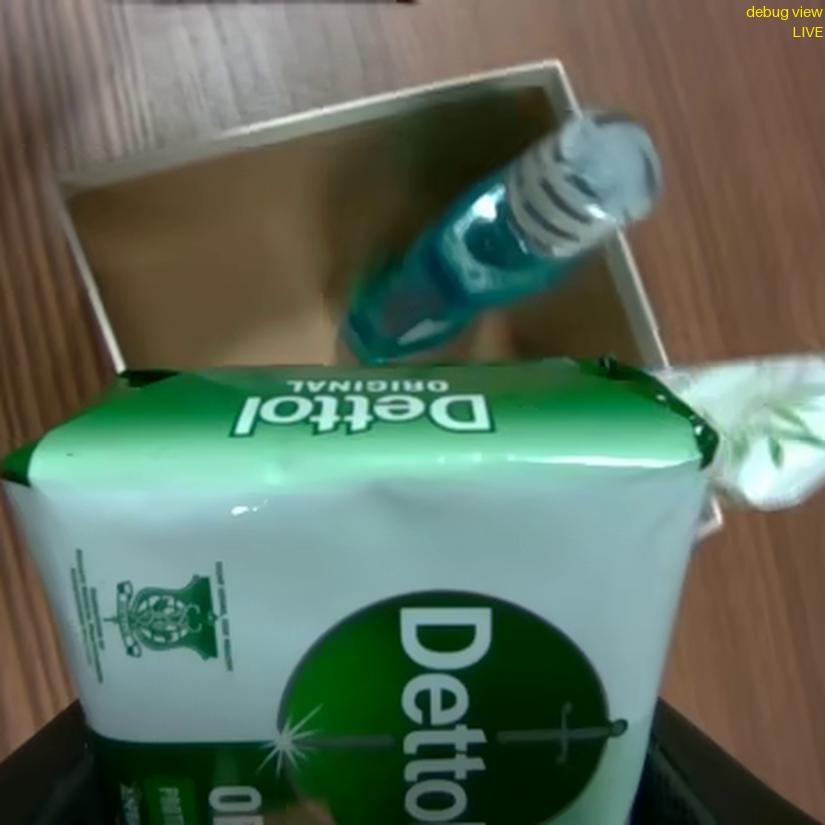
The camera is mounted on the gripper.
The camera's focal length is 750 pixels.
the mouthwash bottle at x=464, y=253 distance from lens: 0.222 meters
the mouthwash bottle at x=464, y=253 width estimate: 0.037 meters
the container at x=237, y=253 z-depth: 0.335 meters
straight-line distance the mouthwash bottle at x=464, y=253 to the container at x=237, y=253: 0.147 meters
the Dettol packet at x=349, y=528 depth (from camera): 0.057 meters
